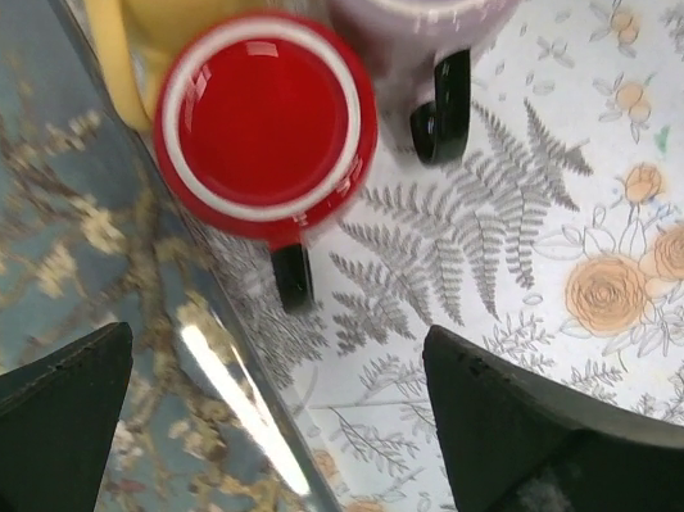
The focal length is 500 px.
Consider the red mug @ (266, 131). Is the lilac mug @ (420, 18) to its right or its left in the image? -> right
Is the width of the red mug @ (266, 131) greater than 10 centimeters? (Y/N) -> N.
Picture-wise, does getting the lilac mug @ (420, 18) to the red mug @ (266, 131) require moving it down or up? -> down
